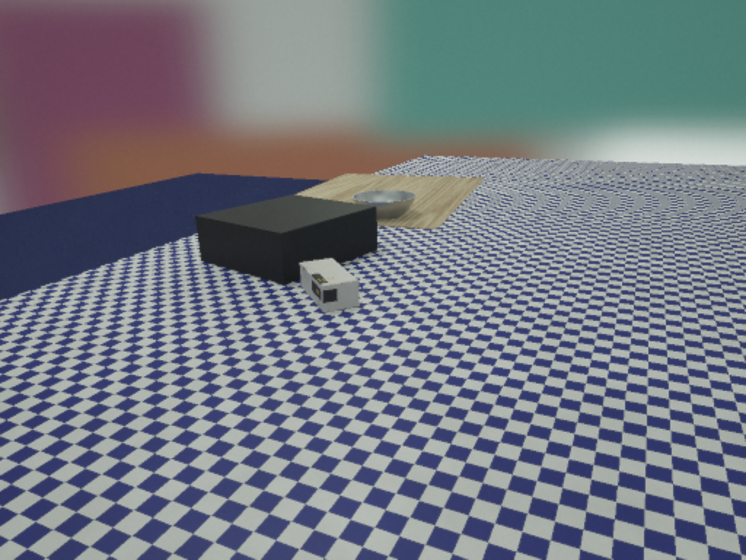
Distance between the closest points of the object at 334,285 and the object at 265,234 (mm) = 16
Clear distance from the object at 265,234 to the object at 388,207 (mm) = 89
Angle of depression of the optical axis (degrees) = 19
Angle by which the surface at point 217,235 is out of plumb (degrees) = 0
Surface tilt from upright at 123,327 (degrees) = 90
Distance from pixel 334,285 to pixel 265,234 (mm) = 100
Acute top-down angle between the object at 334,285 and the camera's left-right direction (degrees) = 68
